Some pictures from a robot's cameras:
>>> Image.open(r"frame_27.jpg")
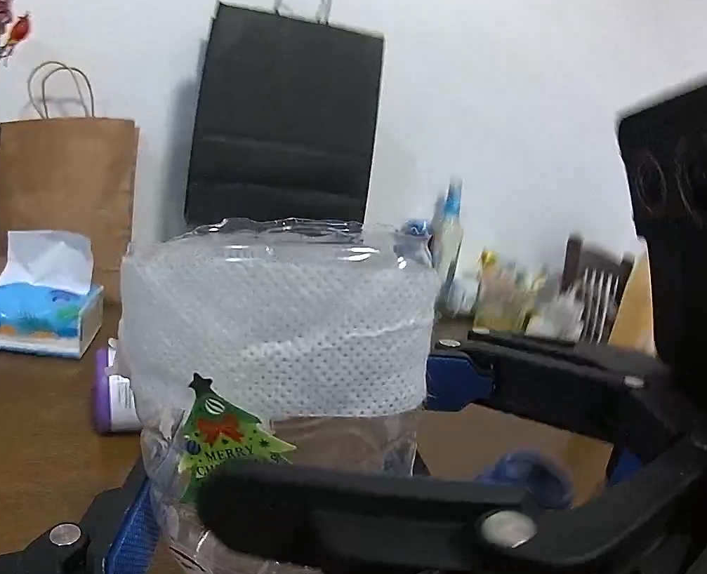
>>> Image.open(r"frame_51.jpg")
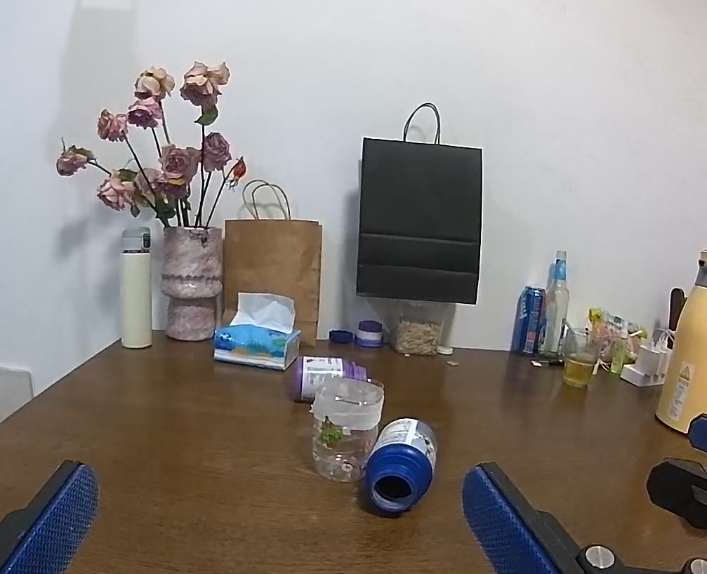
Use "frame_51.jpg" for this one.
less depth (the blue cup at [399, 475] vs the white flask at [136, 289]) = blue cup
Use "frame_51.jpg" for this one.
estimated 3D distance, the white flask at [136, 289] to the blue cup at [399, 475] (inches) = 25
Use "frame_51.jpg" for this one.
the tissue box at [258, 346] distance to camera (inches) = 28
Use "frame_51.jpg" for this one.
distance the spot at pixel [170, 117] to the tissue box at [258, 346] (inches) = 23
